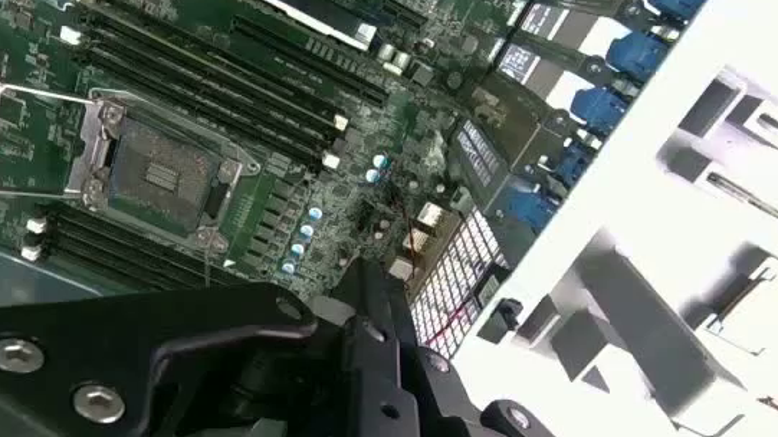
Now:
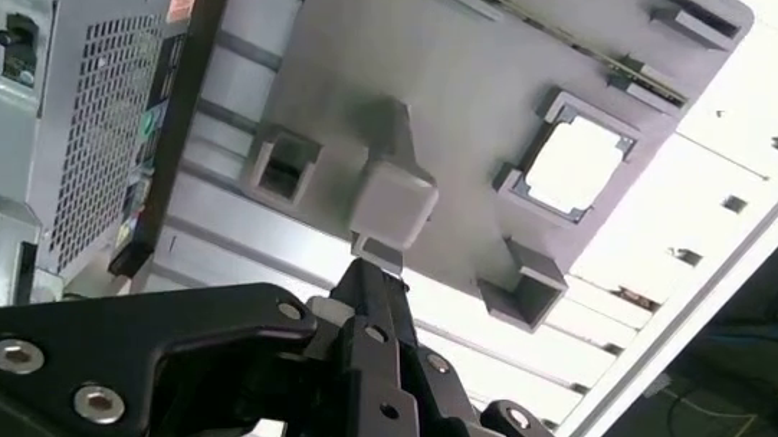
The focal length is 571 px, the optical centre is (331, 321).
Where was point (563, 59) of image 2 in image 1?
[765, 228]
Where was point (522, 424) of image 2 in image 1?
on the gripper
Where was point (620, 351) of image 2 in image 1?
out of view
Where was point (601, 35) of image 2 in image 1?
out of view
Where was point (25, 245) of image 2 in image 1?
hidden
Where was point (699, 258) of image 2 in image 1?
out of view
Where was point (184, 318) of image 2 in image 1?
on the gripper
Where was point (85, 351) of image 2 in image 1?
on the gripper
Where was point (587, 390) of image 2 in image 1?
out of view
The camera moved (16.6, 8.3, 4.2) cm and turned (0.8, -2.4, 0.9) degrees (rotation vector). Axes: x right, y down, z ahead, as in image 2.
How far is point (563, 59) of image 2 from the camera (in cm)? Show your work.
Same point in image 1: (765, 228)
Lens distortion: small
Corrected for the turn = (765, 228) rotated by (-0.8, 2.4, -0.9) degrees = (801, 226)
Parallax in x = 801 − 563 = 238 px
Pixels from centre = 801 − 331 = 470 px
Depth = (focal length × move right − pixels from centre × move ahead) ÷ parallax = (571 × 16.6 − 470 × 4.2) ÷ 238 = (9478.6 − 1974) ÷ 238 = 7504.6 ÷ 238 = 31.5 cm
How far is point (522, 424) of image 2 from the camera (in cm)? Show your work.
Same point in image 1: it moves with the camera, so can't triangulate
Estimated depth ≈ 11.6 cm
